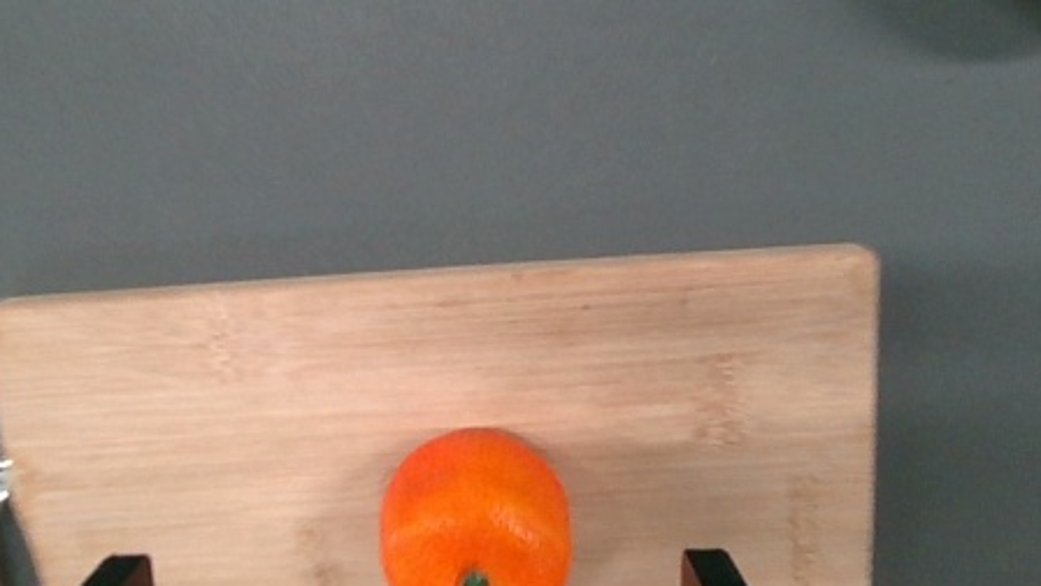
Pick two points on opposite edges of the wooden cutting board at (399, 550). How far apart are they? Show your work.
Real size ≈ 32.4 cm
Opposite edges: (41, 572), (869, 522)
Size in pixels = sqrt((869 - 41)^2 + (572 - 522)^2) = 830 px
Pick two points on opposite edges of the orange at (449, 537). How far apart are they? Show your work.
Real size ≈ 6.3 cm
Opposite edges: (382, 537), (570, 537)
Size in pixels = 570 - 382 = 188 px
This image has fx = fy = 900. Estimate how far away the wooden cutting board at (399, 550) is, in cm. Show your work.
Distance = focal length * real size / size in pixels = 900 * 32.4 / 830 = 35.1 cm
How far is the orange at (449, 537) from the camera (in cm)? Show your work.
Distance = focal length * real size / size in pixels = 900 * 6.3 / 188 = 30.2 cm
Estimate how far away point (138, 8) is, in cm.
31.9
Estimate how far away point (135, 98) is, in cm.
32.6
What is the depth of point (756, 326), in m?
0.33
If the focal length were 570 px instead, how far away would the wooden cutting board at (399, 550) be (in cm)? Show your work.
Distance = focal length * real size / size in pixels = 570 * 32.4 / 830 = 22.3 cm
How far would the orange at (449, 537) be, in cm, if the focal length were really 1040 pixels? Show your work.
Distance = focal length * real size / size in pixels = 1040 * 6.3 / 188 = 34.9 cm
